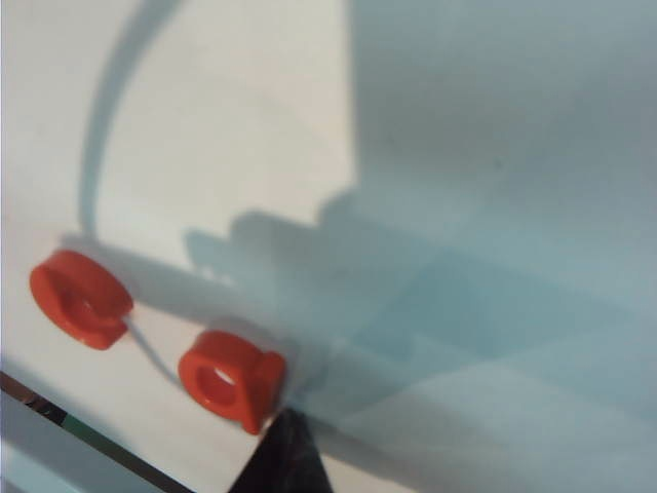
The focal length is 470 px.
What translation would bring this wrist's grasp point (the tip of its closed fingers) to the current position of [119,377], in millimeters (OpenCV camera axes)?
(-48, -2, 28)

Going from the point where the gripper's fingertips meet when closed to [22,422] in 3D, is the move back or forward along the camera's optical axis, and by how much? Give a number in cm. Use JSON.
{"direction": "forward", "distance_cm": 15.1}

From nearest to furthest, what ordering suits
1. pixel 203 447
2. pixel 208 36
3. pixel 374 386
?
pixel 208 36 < pixel 374 386 < pixel 203 447

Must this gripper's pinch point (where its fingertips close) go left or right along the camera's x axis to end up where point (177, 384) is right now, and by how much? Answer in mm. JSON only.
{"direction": "left", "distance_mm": 29}

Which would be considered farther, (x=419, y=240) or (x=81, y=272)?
(x=81, y=272)

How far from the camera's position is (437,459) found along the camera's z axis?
0.09 meters

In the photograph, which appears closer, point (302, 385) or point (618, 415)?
point (618, 415)

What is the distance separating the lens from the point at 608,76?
0.146 ft

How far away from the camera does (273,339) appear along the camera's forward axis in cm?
8.9

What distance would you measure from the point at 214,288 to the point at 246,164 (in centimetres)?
2.9

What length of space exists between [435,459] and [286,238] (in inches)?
2.12

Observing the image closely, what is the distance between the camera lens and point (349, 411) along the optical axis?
93mm

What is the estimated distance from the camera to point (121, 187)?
80 mm

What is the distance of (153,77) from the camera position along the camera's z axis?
0.06m

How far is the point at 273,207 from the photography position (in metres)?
0.07

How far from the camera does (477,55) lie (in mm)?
48

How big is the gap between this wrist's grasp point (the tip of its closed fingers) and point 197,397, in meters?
0.02

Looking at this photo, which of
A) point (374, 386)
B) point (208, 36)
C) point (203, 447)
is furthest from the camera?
point (203, 447)

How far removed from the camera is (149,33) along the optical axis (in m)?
0.06

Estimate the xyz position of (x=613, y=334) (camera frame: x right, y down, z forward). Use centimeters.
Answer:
(3.6, 1.1, 6.0)

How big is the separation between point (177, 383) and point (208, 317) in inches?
1.21

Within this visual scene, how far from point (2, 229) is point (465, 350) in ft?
0.33

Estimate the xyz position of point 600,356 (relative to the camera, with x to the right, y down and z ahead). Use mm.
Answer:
(36, 15, 63)

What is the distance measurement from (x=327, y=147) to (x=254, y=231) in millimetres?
21

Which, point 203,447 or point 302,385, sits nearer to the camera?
point 302,385

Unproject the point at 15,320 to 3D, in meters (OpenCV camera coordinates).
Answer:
(-0.087, 0.021, 0.129)

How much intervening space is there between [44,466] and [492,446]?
0.24 m
